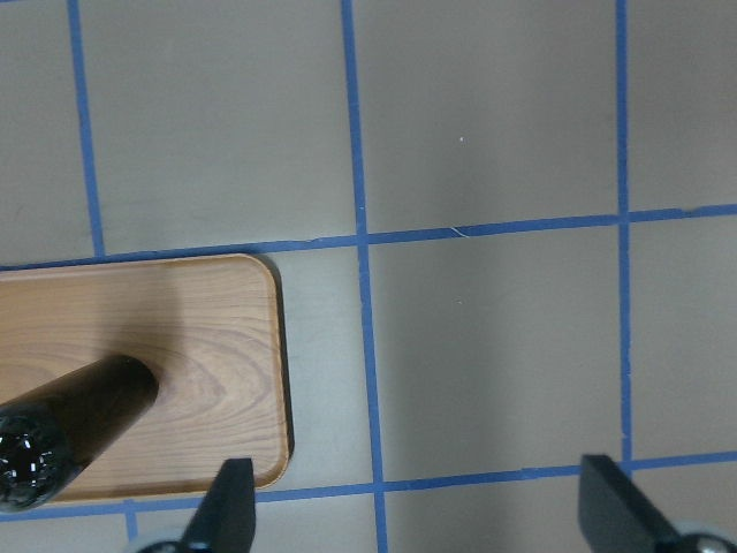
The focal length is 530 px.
What depth does the camera see point <556, 257> at, in centimeters? Digits only. 50
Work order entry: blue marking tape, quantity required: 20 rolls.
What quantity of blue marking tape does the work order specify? The work order specifies 20 rolls of blue marking tape.
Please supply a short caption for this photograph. Dark cylinder and wood-grain tray on taped grid
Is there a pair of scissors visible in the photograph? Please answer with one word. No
Compute the depth of point <438, 274> in camera coordinates. (Unit: centimeters) Digits only. 50
Does the camera see point <136, 375> from a shorter distance than the bottle at <69, 414>? no
what is distance between the bottle at <69, 414> and point <556, 257>
(Unit: centimeters) Digits only. 42
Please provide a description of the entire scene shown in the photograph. A grey surface is divided into a grid by strips of blue tape. On the left, a dark, glossy cylindrical object rests over a light brown tray with a wood-grain finish. The dark fingers of a gripper are visible along the bottom edge.
